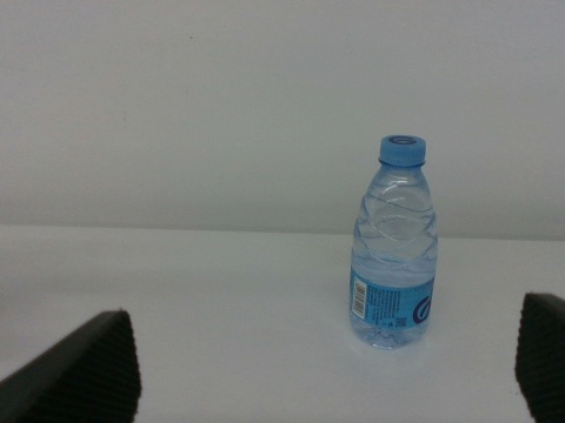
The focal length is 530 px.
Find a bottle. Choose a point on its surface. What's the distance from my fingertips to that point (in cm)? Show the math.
Where the fingertips would meet: pixel (334, 357), depth ≈ 11.9 cm
Bottle: pixel (394, 250), depth ≈ 37.1 cm
Ahead = object depth - fingertip depth = 37.1 - 11.9 = 25.2 cm
Right of the fingertips ≈ 5.8 cm
Down from the fingertips ≈ -0.6 cm
Total distance = √(ahead² + right² + down²) = √(25.2² + 5.8² + (-0.6)²) = 25.9 cm
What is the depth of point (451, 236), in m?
0.670
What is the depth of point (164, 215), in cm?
67.0
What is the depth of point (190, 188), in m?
0.654
